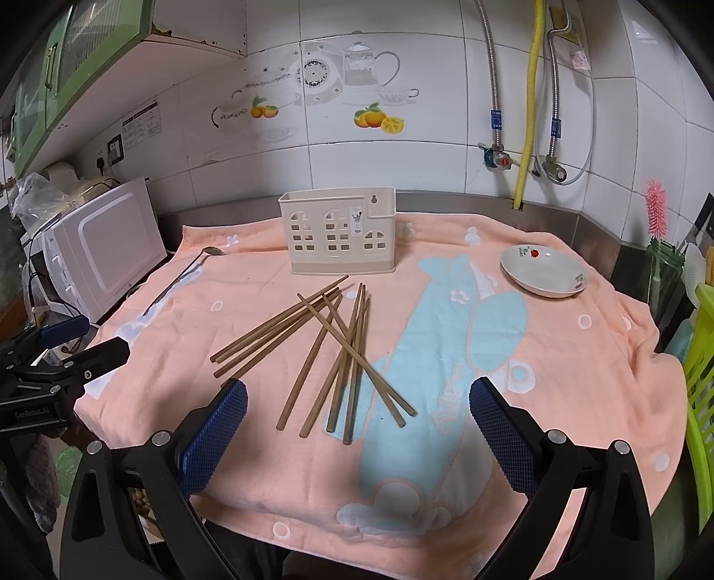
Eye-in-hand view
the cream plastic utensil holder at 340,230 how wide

approx. 18.7 cm

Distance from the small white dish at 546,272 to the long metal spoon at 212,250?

approx. 71.5 cm

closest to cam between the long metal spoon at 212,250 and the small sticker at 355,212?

the small sticker

